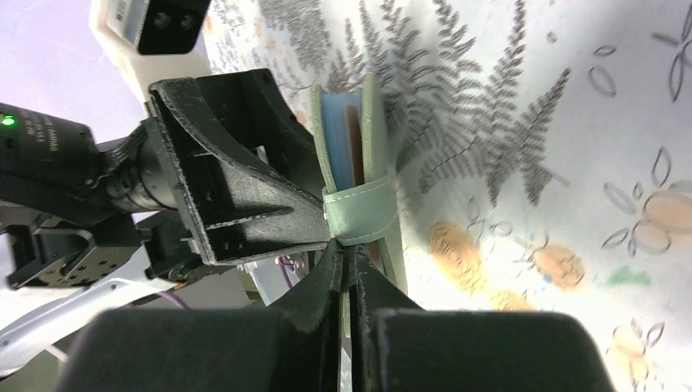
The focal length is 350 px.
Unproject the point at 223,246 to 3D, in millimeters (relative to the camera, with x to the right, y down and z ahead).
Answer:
(-70, 26, 195)

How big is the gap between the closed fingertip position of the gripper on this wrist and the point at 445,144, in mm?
64

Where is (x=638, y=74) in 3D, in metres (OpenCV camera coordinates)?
(0.076, -0.033, 0.092)

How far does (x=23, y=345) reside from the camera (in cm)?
35.2

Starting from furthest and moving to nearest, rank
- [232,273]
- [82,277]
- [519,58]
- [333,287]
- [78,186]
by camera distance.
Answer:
[232,273]
[82,277]
[78,186]
[519,58]
[333,287]

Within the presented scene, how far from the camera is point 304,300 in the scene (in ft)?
0.266

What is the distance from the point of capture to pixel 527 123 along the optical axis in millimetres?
123

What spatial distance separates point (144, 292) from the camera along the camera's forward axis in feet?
1.240

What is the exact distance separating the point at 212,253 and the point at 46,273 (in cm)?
15.6

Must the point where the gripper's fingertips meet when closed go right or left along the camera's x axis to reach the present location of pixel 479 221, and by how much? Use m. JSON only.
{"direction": "right", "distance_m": 0.060}

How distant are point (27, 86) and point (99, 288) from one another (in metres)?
0.329

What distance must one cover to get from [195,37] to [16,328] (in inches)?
13.87

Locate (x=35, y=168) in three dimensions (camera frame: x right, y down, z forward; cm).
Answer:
(-16.7, -1.7, 18.5)

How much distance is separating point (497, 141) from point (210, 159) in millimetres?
140

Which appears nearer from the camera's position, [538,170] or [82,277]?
[538,170]

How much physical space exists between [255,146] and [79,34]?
17.52 inches

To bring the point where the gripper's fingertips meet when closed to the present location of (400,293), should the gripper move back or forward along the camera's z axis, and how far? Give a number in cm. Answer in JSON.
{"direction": "back", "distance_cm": 6.2}

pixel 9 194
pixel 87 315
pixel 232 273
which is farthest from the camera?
pixel 232 273

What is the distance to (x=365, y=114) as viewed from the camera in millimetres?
135

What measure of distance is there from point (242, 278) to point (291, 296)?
2573mm

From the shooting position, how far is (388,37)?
6.60 inches

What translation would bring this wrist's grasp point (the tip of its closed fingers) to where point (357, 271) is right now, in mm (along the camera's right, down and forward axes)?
(3, 3, -46)

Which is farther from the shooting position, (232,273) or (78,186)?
(232,273)

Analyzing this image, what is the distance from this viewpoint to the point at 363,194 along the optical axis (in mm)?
134

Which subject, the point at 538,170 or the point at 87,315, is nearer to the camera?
the point at 538,170

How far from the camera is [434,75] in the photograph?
5.98 inches

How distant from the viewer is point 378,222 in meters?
0.137
